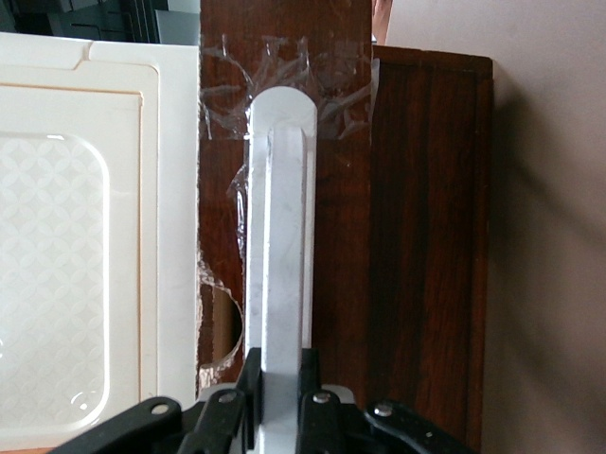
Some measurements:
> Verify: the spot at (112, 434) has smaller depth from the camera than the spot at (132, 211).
yep
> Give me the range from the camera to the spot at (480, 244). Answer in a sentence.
From where the picture was taken, the spot at (480, 244) is about 275 millimetres away.
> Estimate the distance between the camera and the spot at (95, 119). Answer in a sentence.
From where the picture was taken, the spot at (95, 119) is about 249 millimetres away.
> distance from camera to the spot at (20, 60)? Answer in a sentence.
The distance between the lens and the spot at (20, 60) is 241 millimetres.
